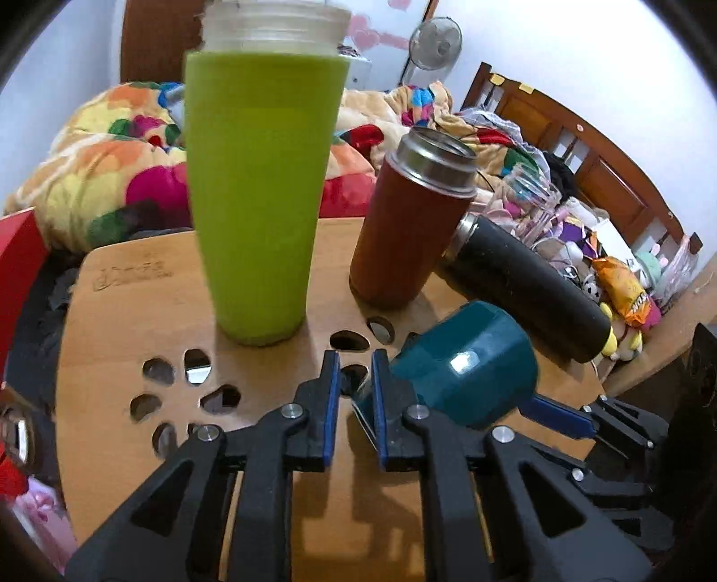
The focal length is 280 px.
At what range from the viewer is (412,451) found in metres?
0.064

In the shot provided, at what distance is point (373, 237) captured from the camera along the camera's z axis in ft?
0.575

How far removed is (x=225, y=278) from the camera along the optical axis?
122 millimetres

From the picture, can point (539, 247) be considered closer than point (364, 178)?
No

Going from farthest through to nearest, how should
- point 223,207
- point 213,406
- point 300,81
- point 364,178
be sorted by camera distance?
point 364,178, point 213,406, point 223,207, point 300,81

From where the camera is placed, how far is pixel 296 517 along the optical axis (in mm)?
109

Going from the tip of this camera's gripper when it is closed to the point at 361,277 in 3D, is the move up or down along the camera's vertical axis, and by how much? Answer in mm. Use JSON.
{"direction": "up", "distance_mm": 43}

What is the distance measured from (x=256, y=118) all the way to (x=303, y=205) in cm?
4.6

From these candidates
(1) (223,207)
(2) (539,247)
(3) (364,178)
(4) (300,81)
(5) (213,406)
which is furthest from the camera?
(2) (539,247)

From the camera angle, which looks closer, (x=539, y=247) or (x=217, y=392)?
(x=217, y=392)

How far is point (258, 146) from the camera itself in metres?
0.076

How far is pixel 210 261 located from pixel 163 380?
0.304 feet

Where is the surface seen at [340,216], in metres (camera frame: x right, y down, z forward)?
(-0.032, -0.124, 0.456)

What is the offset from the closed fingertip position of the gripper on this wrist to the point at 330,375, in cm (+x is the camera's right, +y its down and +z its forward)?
(-1.1, -0.3, -3.2)

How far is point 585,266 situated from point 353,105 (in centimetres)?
92.6

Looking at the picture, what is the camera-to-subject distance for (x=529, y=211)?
23.3 cm

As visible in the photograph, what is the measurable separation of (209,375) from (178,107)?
0.685 metres

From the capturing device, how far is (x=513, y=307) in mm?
233

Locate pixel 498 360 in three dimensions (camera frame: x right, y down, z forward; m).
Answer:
(0.058, 0.029, 0.101)

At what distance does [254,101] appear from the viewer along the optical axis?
6.4 centimetres

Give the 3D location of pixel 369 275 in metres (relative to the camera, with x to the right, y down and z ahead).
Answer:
(0.007, -0.010, 0.194)

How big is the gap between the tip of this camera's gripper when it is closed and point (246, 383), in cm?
7.6

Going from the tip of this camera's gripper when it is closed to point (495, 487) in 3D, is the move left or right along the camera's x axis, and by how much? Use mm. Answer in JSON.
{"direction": "right", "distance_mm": 35}

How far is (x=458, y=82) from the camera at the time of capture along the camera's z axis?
1358 mm

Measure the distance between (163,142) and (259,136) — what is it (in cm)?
68.1

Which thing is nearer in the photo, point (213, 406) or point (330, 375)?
point (330, 375)
